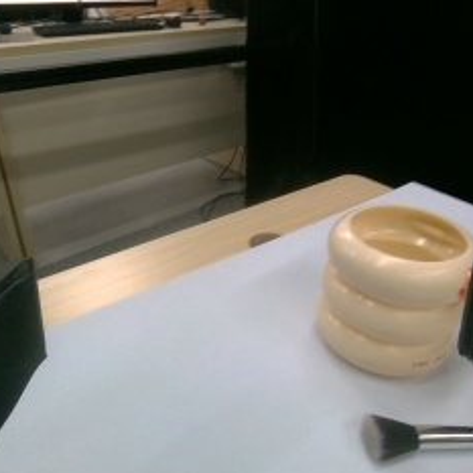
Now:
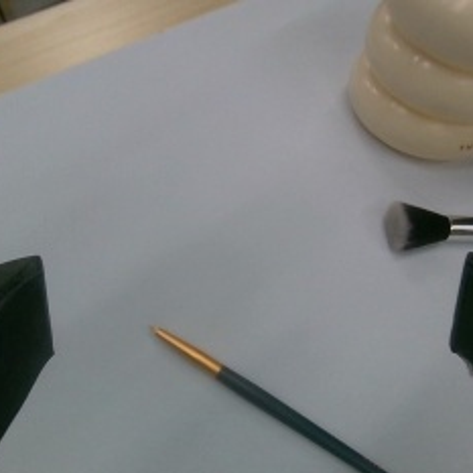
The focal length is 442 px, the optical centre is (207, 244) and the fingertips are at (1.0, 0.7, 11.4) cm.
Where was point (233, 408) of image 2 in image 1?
out of view
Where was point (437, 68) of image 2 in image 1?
[378, 304]
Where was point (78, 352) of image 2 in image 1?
out of view
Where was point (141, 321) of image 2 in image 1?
out of view
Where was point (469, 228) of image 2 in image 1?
[437, 436]
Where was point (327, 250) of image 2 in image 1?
[314, 463]
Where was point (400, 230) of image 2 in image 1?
[375, 440]
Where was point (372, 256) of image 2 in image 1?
[355, 466]
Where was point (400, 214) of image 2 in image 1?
[372, 425]
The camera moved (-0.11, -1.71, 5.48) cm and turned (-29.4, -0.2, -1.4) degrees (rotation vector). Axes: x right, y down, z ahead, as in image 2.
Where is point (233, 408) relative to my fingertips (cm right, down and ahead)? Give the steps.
Match in image 1: out of view, so can't triangulate
Depth by eye ~ 20.0 cm
Right of the camera = (x - centre x) * depth / focal length = (233 - 207) * 20.0 / 442 = 1.2 cm
Down from the camera = (y - centre y) * depth / focal length = (408 - 244) * 20.0 / 442 = 7.4 cm
From the fingertips = (right, down, depth) - fingertips = (1.2, 7.4, 20.0) - (1.0, 0.7, 11.4) = (0.2, 6.7, 8.6) cm
Between the fingers? no
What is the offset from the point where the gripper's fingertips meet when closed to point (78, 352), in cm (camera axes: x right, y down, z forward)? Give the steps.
Match in image 1: out of view, so can't triangulate
Depth by eye ~ 21.0 cm
Right of the camera = (x - centre x) * depth / focal length = (78 - 207) * 21.0 / 442 = -6.1 cm
Down from the camera = (y - centre y) * depth / focal length = (352 - 244) * 21.0 / 442 = 5.1 cm
From the fingertips = (right, down, depth) - fingertips = (-6.1, 5.1, 21.0) - (1.0, 0.7, 11.4) = (-7.1, 4.4, 9.6) cm
Between the fingers? no
